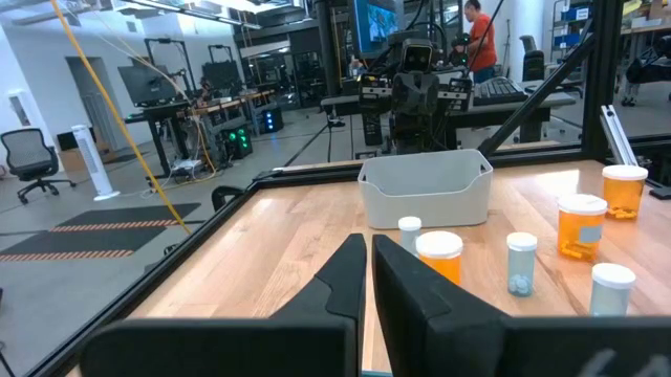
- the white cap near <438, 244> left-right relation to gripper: right
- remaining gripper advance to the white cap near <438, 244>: 20 centimetres
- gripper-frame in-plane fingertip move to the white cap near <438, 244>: right 9 centimetres, then down 11 centimetres
